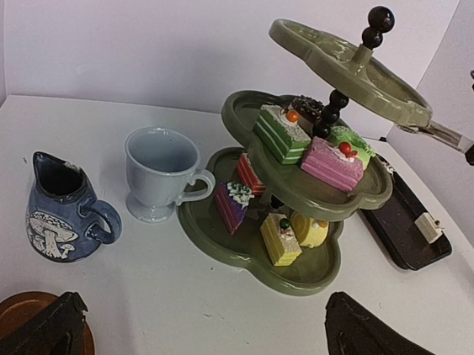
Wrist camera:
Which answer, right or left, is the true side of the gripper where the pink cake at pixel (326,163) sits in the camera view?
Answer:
Right
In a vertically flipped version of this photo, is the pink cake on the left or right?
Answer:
Right
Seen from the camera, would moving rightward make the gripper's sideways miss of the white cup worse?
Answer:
Yes
